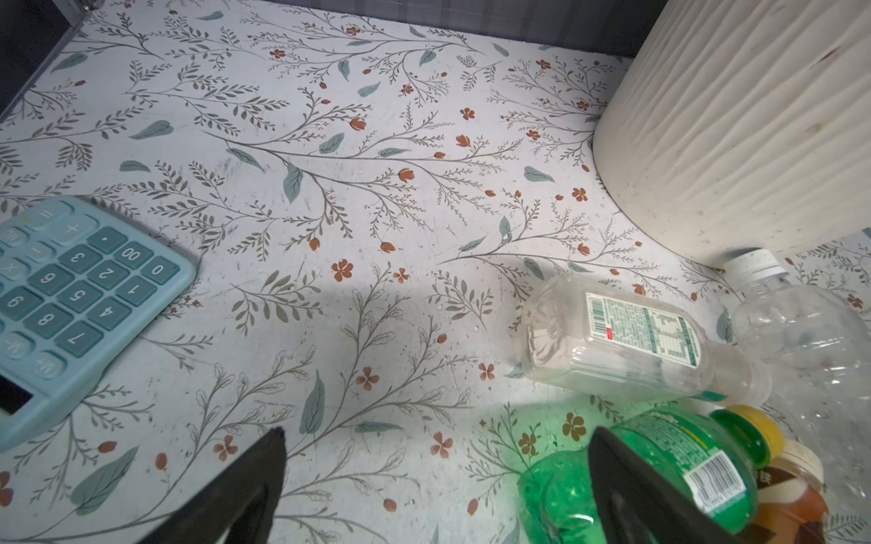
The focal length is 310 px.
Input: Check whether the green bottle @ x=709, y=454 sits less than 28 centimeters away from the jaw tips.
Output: yes
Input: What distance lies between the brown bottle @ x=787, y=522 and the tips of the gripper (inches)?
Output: 8.6 inches
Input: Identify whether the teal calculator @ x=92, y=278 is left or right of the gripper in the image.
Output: left
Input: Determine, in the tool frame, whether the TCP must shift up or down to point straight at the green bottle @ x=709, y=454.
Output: down
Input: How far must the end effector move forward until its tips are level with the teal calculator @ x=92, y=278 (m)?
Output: 0.109 meters
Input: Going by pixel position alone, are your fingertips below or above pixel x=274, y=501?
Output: above
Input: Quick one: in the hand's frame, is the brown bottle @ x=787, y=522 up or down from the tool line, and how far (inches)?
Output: 4.0 inches down
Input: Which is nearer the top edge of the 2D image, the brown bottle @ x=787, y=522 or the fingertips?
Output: the fingertips
